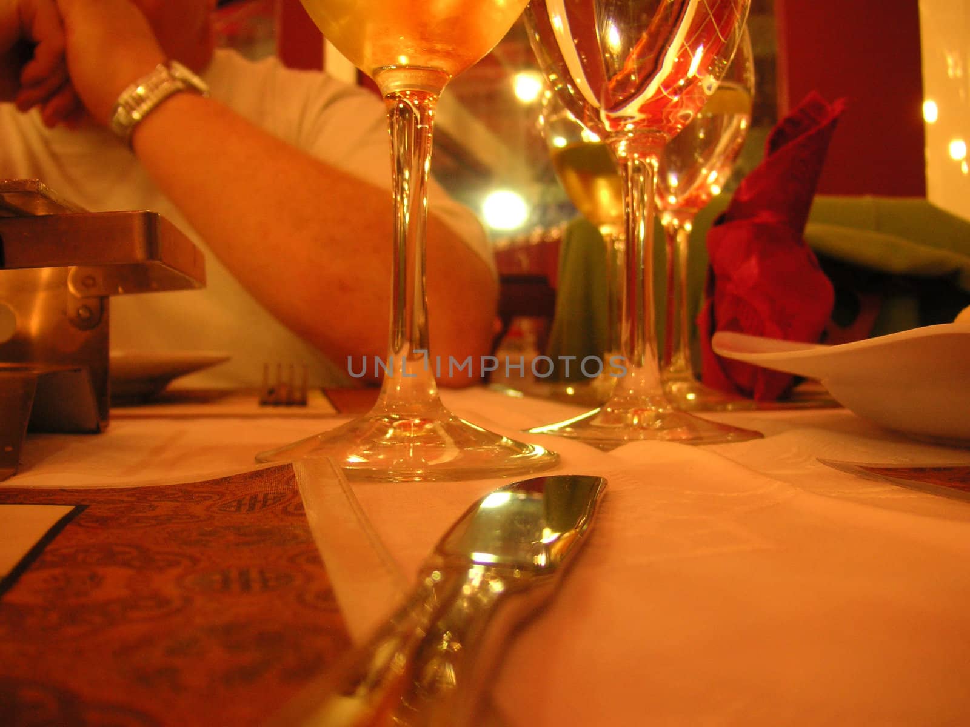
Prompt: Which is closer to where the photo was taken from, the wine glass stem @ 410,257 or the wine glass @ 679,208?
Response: The wine glass stem

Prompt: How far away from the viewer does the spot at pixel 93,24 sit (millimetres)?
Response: About 394 millimetres

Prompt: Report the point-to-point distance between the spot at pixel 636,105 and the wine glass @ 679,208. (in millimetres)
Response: About 125 millimetres

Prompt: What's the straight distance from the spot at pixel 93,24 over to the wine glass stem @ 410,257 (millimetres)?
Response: About 254 millimetres

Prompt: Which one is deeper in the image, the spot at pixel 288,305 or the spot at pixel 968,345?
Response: The spot at pixel 288,305

